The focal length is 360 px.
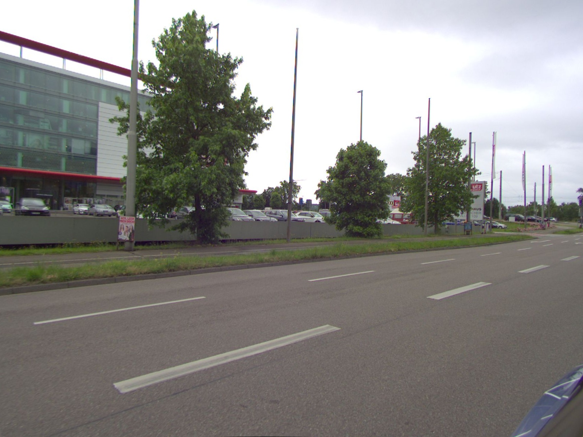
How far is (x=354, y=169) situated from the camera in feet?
79.0

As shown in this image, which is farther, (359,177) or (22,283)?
(359,177)

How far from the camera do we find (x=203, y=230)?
55.4 feet

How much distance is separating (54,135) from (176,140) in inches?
2343

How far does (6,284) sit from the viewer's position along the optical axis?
698 centimetres

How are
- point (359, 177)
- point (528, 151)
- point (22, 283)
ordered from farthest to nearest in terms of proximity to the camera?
point (528, 151)
point (359, 177)
point (22, 283)

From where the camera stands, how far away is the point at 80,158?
64.1 m

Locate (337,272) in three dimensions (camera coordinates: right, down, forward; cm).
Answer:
(131, 148, 1045)

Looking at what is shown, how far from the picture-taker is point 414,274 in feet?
34.1

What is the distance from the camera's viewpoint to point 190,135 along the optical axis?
52.0 ft

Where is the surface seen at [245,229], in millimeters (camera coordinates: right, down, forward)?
(-3267, 732, 25515)

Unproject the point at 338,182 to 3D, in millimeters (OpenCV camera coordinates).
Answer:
(3122, -2333, 24563)

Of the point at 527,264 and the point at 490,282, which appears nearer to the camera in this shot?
the point at 490,282

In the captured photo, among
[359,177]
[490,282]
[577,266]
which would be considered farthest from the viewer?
[359,177]

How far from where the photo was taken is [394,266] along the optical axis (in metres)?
12.3

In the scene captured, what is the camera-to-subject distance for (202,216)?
53.3 feet

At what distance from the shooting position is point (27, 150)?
2294 inches

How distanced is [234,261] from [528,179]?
5698 centimetres

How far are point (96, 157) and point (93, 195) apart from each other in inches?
273

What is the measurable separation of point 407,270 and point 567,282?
373cm

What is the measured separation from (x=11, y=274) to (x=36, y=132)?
66.0 m

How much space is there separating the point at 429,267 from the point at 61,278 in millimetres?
10588

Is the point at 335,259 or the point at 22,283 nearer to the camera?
the point at 22,283
